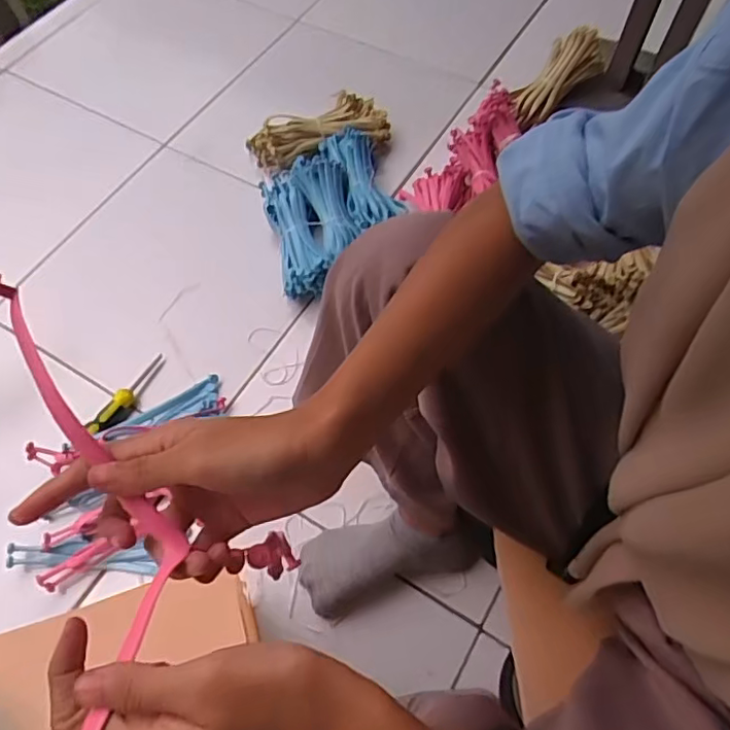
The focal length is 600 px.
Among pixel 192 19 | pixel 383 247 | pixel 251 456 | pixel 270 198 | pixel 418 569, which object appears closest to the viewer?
pixel 251 456

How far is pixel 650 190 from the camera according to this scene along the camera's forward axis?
0.284 m

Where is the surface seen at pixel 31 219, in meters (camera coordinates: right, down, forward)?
(-0.634, -0.276, 1.138)

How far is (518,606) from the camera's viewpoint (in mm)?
515

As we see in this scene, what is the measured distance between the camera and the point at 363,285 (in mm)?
412

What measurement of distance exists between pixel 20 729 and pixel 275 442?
335 mm

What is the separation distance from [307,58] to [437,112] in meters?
0.373

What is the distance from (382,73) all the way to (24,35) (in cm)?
66.8

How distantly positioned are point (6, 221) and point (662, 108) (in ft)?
3.857

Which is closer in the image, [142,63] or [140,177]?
[140,177]

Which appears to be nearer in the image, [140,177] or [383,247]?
[383,247]

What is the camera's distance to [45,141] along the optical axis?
1094 mm

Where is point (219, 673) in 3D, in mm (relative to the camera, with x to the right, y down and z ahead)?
(-54, 116, 225)

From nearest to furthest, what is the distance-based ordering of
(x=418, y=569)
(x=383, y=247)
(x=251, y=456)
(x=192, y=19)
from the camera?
(x=251, y=456) < (x=383, y=247) < (x=418, y=569) < (x=192, y=19)

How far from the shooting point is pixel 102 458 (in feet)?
0.931

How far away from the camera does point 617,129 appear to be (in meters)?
0.300

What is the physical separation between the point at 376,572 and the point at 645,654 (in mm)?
286

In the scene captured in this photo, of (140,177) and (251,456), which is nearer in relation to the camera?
(251,456)

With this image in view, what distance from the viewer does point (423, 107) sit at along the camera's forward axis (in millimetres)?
1325

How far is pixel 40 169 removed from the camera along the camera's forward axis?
1110 millimetres

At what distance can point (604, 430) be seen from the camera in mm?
445

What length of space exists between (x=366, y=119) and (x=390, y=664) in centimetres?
75.5

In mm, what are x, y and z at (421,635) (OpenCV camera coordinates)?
(61, 291, 643)
